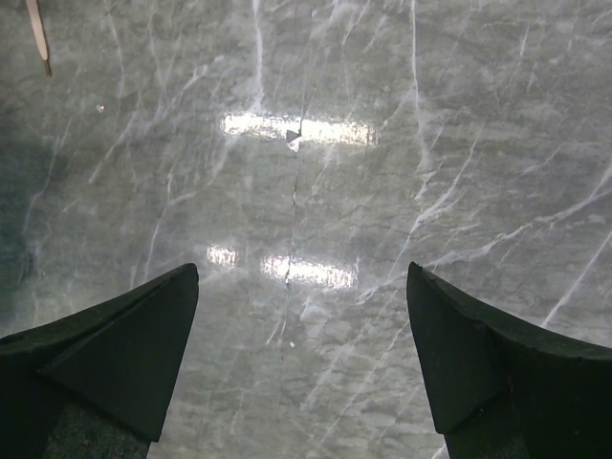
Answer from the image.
Ranking pixel (530,282) and pixel (394,384) by distance from the camera, which comes out farther? Use a full sentence.
Looking at pixel (530,282) and pixel (394,384), the one further back is pixel (394,384).
Which is nearer to us in this shot, pixel (158,355) or pixel (484,101)? Use a full sentence.
Checking pixel (158,355) against pixel (484,101), the one with less depth is pixel (158,355).
Find the depth of pixel (184,261). Use a full sentence.
The distance between the lens and pixel (184,261) is 32.2cm.
distance from camera to pixel (523,66)? Use a full sentence.
Pixel (523,66) is at a depth of 22.8cm.
How far does the camera sit from pixel (230,145)? Use a full sentence.
The range from the camera to pixel (230,145) is 29.1cm.
Based on this photo, what's the distance between pixel (230,145) and pixel (184,261)? Use a full sentence.
As the crow flies, pixel (230,145) to pixel (184,261) is 10.8cm.
